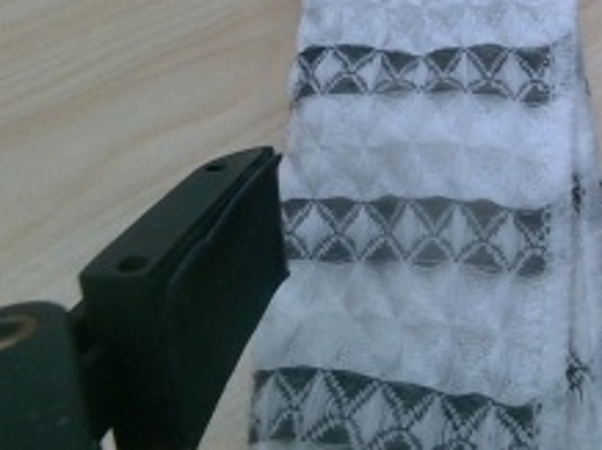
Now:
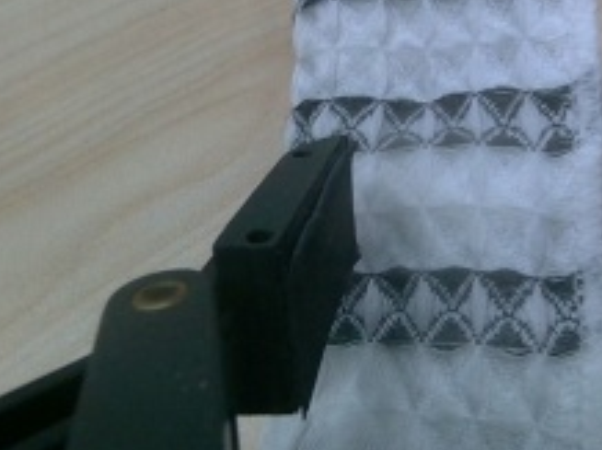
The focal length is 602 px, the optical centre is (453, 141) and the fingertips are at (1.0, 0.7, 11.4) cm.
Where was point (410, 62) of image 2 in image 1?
[407, 18]
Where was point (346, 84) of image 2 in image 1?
[349, 34]
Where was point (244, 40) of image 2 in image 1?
out of view
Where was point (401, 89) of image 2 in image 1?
[398, 42]
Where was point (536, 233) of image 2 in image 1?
[512, 171]
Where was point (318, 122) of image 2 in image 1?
[322, 66]
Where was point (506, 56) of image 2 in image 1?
[495, 18]
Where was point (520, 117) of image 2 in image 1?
[503, 71]
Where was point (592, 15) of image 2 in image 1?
out of view
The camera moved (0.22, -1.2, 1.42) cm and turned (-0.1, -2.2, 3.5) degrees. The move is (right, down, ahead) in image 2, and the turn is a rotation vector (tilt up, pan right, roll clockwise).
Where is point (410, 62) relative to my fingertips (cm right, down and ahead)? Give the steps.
Match in image 1: (407, 18)
Lens distortion: small
Corrected for the turn = (407, 18) rotated by (0.1, 2.2, -3.5) degrees = (423, 20)
Parallax in y = 20 − 62 = -42 px
Pixels from centre = 20 − 141 = -121 px
Depth = (focal length × move down − pixels from centre × move ahead) / parallax = (602 × (-1.2) − (-121) × 1.42) / (-42) = (-722.4 − (-171.82)) / (-42) = -550.58 / (-42) = 13.1 cm
Right of the camera = (x − centre x) × depth / focal length = (410 − 453) × 13.1 / 602 = -0.9 cm
Down from the camera = (y − centre y) × depth / focal length = (62 − 141) × 13.1 / 602 = -1.7 cm
From the fingertips = (right, down, depth) − fingertips = (-0.9, -1.7, 13.1) − (1.0, 0.7, 11.4) = (-1.9, -2.4, 1.7) cm
Would the fingertips close on that exact spot? no
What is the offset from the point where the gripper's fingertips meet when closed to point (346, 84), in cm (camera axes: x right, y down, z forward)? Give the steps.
Match in image 1: (349, 34)
Lens distortion: small
Corrected for the turn = (349, 34) rotated by (0.1, 2.2, -3.5) degrees = (366, 39)
Parallax in y = 39 − 84 = -45 px
Pixels from centre = 39 − 141 = -102 px
Depth = (focal length × move down − pixels from centre × move ahead) / parallax = (602 × (-1.2) − (-102) × 1.42) / (-45) = (-722.4 − (-144.84)) / (-45) = -577.56 / (-45) = 12.8 cm
Right of the camera = (x − centre x) × depth / focal length = (346 − 453) × 12.8 / 602 = -2.3 cm
Down from the camera = (y − centre y) × depth / focal length = (84 − 141) × 12.8 / 602 = -1.2 cm
From the fingertips = (right, down, depth) − fingertips = (-2.3, -1.2, 12.8) − (1.0, 0.7, 11.4) = (-3.3, -1.9, 1.4) cm
Would the fingertips close on that exact spot? no
